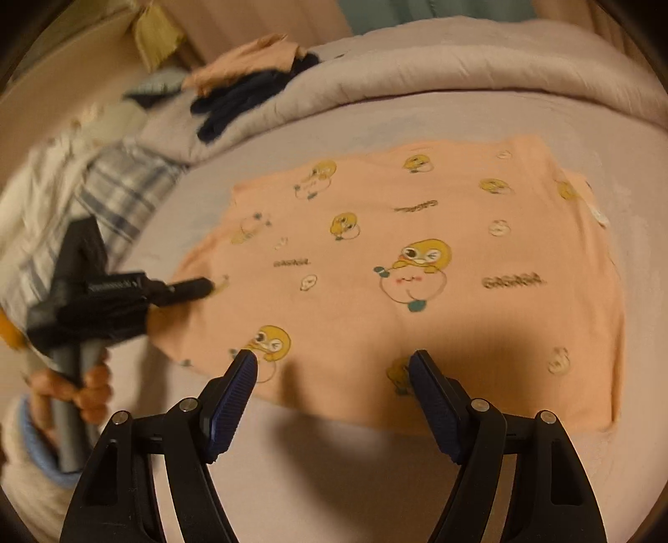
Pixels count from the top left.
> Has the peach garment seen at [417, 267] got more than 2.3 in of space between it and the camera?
Yes.
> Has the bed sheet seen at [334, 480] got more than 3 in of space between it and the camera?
Yes.
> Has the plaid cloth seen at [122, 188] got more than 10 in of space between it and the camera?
Yes.
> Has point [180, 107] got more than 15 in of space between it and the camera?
Yes.
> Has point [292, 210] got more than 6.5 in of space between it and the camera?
Yes.
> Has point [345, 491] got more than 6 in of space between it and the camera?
No.
